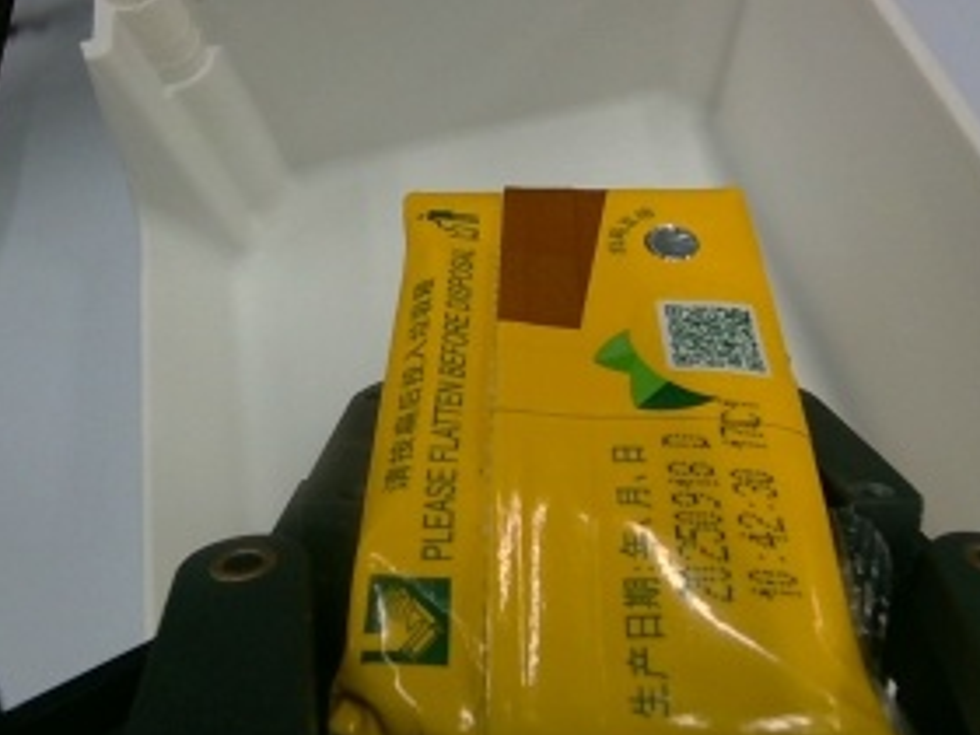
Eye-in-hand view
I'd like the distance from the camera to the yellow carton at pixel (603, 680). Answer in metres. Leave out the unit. 0.063
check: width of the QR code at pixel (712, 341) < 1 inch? yes
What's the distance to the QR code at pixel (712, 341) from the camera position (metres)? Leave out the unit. 0.083
